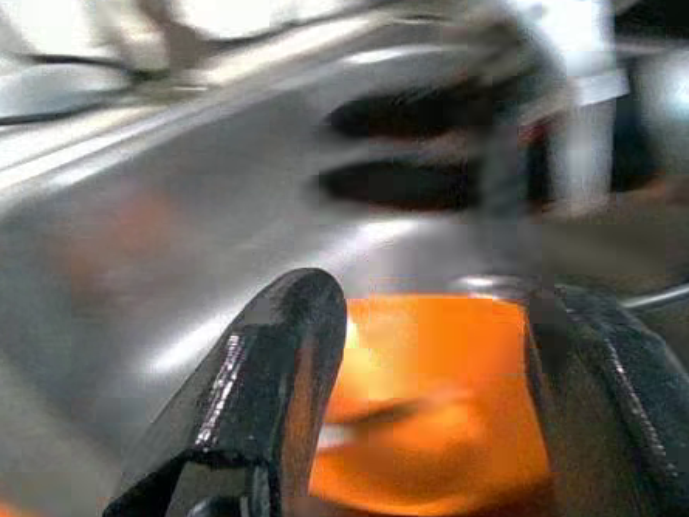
range to the bowl @ (431, 420):
429 millimetres
the spot at (284, 58) range from camera:
553 millimetres
further back: the spot at (375, 451) or the spot at (185, 157):
The spot at (185, 157)
closest to lens, the spot at (3, 243) or the spot at (646, 372):
The spot at (646, 372)
depth at the spot at (186, 99):
482 millimetres
the spot at (48, 316) z distance from camera:
385 millimetres
